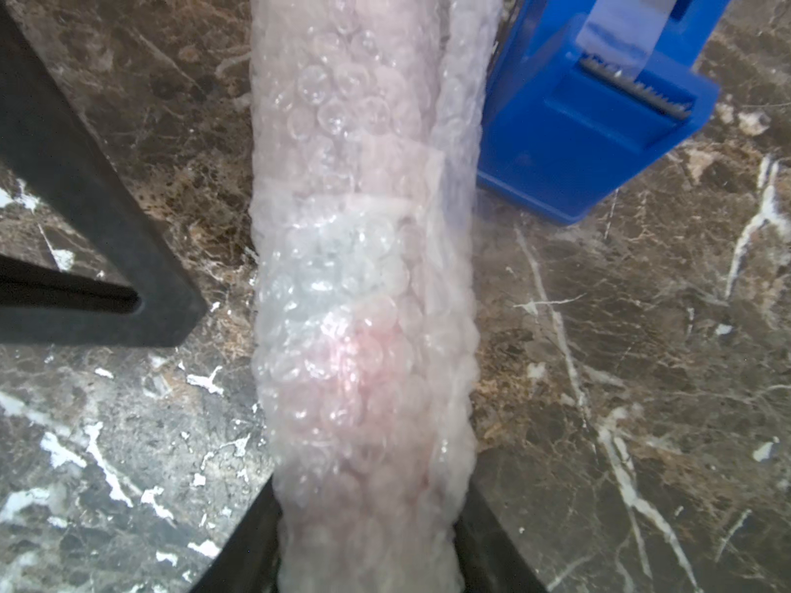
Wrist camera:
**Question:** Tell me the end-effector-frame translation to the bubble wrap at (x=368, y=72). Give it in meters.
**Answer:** left 0.001 / up 0.098 / forward 0.042

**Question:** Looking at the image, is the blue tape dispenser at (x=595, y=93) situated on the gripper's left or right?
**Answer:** right

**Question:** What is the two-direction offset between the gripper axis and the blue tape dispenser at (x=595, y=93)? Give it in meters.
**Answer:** right 0.062 / up 0.093

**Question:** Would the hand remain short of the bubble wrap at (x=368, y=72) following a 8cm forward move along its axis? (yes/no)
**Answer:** no

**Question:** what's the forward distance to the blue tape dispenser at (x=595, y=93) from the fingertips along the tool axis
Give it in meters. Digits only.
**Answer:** 0.043

